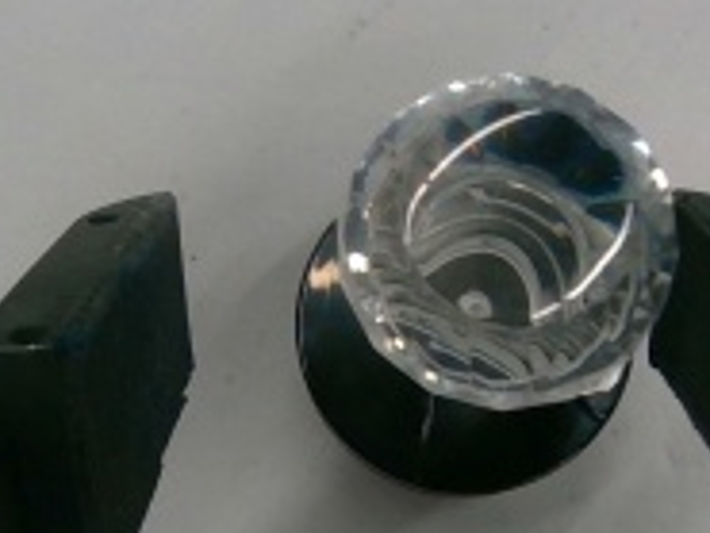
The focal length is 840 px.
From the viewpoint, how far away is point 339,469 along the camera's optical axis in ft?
0.480

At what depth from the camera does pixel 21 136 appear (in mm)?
169

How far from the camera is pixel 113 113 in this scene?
0.553ft

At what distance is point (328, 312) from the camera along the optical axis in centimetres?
14.6

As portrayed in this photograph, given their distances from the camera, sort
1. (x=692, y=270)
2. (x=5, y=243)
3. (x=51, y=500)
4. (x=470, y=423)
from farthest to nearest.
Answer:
(x=5, y=243) → (x=470, y=423) → (x=692, y=270) → (x=51, y=500)

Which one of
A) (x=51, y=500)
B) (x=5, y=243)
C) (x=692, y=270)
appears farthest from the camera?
(x=5, y=243)

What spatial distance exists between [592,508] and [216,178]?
9.3 centimetres

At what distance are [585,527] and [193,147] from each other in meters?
0.102

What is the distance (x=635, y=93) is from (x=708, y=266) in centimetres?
7.8

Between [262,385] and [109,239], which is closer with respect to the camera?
[109,239]

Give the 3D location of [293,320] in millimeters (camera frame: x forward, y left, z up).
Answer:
(155, 11, -10)

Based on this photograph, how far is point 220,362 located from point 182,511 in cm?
2.7

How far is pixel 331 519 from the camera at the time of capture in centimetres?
14.4

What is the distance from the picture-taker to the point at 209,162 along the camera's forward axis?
0.164 metres

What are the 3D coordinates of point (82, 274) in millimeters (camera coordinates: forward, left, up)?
(88, 28, -1)

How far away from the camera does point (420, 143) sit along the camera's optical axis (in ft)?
0.339

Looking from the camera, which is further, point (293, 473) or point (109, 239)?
point (293, 473)

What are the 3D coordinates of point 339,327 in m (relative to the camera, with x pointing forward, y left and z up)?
(0.145, 0.003, -0.011)

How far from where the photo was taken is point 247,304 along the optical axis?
156mm

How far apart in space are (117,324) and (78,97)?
0.322ft

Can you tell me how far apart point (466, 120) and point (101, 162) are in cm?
8.9

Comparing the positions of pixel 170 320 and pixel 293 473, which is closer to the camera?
pixel 170 320

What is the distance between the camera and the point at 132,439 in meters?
0.089
